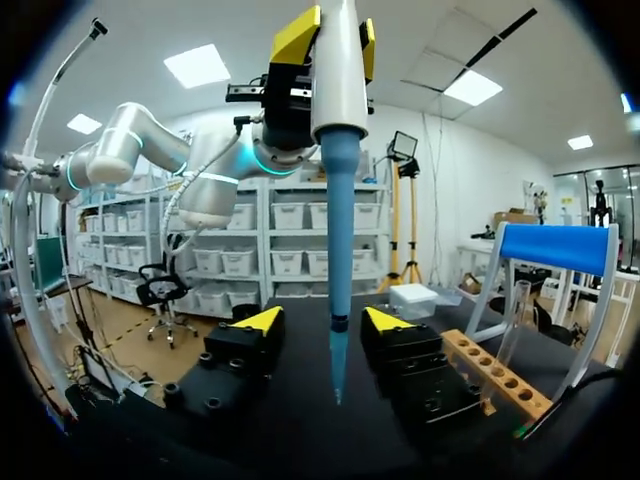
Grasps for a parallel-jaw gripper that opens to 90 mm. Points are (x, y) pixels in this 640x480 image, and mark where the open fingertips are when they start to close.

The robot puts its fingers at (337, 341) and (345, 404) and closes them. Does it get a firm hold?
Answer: Yes

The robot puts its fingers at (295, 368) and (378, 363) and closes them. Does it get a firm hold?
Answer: Yes

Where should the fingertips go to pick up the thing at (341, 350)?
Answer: [[304, 364], [371, 363]]

